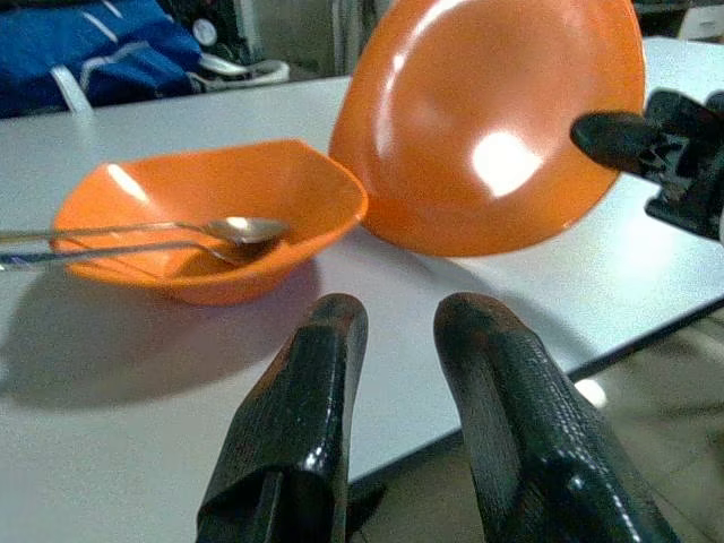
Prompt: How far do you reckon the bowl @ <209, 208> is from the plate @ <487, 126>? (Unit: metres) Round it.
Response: I'd say 0.22 m.

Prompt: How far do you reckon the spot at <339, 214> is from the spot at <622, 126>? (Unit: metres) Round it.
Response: I'd say 0.17 m.

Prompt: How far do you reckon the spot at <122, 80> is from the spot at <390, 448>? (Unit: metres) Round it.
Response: I'd say 0.75 m.

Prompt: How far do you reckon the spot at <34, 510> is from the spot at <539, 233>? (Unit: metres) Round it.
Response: I'd say 0.29 m.

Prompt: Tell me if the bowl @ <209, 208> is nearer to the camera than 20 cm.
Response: nope

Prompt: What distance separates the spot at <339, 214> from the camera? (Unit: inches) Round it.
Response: Approximately 12 in.

